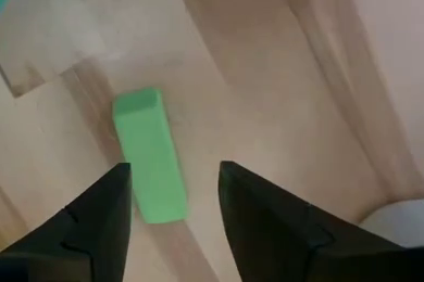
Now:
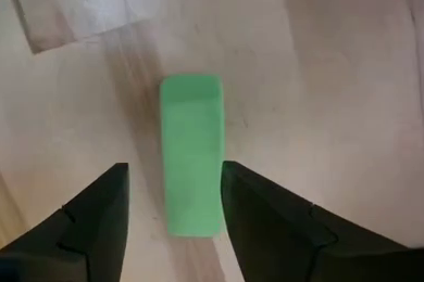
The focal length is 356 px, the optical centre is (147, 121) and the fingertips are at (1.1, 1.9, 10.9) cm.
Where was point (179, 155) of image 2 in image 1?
[138, 157]
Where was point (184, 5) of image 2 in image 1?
[118, 39]
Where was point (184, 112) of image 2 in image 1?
[135, 121]
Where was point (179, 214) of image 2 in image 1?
[150, 205]
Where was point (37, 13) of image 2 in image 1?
[12, 66]
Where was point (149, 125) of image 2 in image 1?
[112, 137]
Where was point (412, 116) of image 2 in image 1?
[320, 92]
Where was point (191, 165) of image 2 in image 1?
[149, 162]
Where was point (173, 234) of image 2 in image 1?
[149, 223]
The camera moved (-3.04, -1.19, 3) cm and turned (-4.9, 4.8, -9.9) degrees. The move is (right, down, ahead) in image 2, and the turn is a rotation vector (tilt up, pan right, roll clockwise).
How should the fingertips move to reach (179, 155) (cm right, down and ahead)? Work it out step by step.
Same point in image 1: (138, 157)
Lens distortion: small
Without the rotation = (138, 157) rotated by (4.9, -4.8, 9.9) degrees = (105, 122)
Parallax in x = 105 - 179 = -74 px
Pixels from centre = 105 - 147 = -42 px
Depth = (focal length · move right - pixels from centre · move ahead) / parallax = (356 · (-3.04) - (-42) · 3) / (-74) = (-1082.24 - (-126)) / (-74) = -956.24 / (-74) = 12.9 cm
Right of the camera = (x - centre x) · depth / focal length = (179 - 147) · 12.9 / 356 = 1.2 cm
Down from the camera = (y - centre y) · depth / focal length = (155 - 121) · 12.9 / 356 = 1.2 cm
Offset = (right, down, depth) - fingertips = (1.2, 1.2, 12.9) - (1.1, 1.9, 10.9) = (0.1, -0.7, 2.0) cm
Between the fingers? no
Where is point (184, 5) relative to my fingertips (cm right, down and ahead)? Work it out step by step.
Same point in image 1: (118, 39)
Lens distortion: small
Without the rotation = (118, 39) rotated by (4.9, -4.8, 9.9) degrees = (105, -1)
Parallax in x = 105 - 184 = -79 px
Pixels from centre = 105 - 147 = -42 px
Depth = (focal length · move right - pixels from centre · move ahead) / parallax = (356 · (-3.04) - (-42) · 3) / (-79) = (-1082.24 - (-126)) / (-79) = -956.24 / (-79) = 12.1 cm
Right of the camera = (x - centre x) · depth / focal length = (184 - 147) · 12.1 / 356 = 1.3 cm
Down from the camera = (y - centre y) · depth / focal length = (5 - 121) · 12.1 / 356 = -3.9 cm
Offset = (right, down, depth) - fingertips = (1.3, -3.9, 12.1) - (1.1, 1.9, 10.9) = (0.2, -5.8, 1.2) cm
Between the fingers? no
